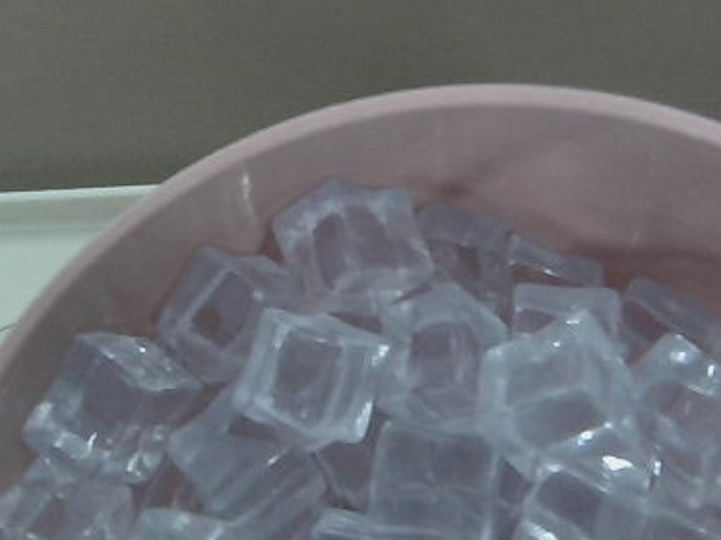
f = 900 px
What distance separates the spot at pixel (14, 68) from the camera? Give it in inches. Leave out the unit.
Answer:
10.3
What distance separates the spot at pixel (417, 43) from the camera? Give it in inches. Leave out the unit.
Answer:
9.9
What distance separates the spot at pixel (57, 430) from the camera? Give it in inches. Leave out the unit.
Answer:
6.7
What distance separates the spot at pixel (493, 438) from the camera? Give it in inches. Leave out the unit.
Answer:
6.9
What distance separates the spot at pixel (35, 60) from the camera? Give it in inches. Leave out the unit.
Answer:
10.3
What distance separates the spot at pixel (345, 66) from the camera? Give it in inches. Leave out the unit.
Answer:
10.0
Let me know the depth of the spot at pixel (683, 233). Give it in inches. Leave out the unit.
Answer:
7.2
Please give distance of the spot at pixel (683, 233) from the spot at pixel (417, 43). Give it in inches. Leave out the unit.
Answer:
4.0
